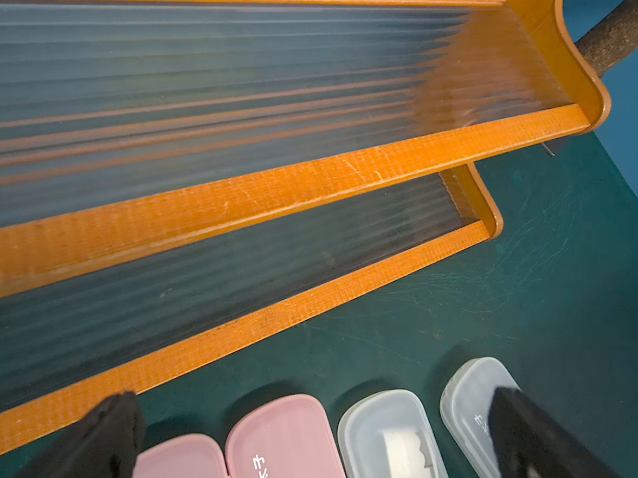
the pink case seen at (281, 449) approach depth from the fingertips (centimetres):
8
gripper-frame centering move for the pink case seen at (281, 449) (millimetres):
left by 24, then down by 171
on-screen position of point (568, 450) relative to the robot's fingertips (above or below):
below
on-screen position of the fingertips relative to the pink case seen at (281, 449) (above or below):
above
